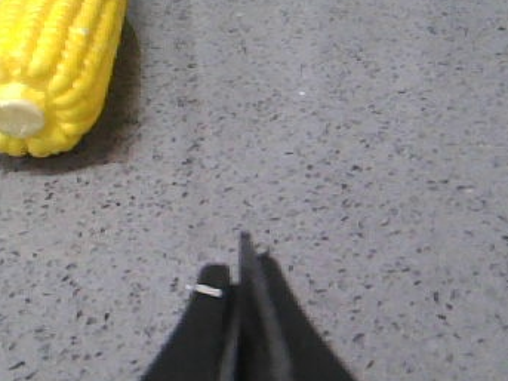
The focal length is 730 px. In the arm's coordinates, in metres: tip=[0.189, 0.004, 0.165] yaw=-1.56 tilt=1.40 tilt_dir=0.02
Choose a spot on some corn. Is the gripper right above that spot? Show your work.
Corn: pixel (43, 40)
Spot straight below the gripper: below the picture
Gap right in the picture: about -0.065 m
Gap up in the picture: about 0.132 m
Picture right, in the arm's axes = (cos(yaw), sin(yaw)) = (cos(-1.56), sin(-1.56)) = (0.011, -1.000)
Picture up, in the arm's axes = (-sin(yaw), cos(yaw)) = (1.000, 0.011)
Move = gap right * picture right + gap up * picture up = -0.065 * (0.011, -1.000) + 0.132 * (1.000, 0.011) = (0.131, 0.066) m
Target = tip + move = (0.189, 0.004) + (0.131, 0.066) = (0.320, 0.070) m
Length of the move = sqrt(0.131^2 + 0.066^2) = 0.147 m
Lined up (within 0.02 m)? 0.147 >= 0.02, so no
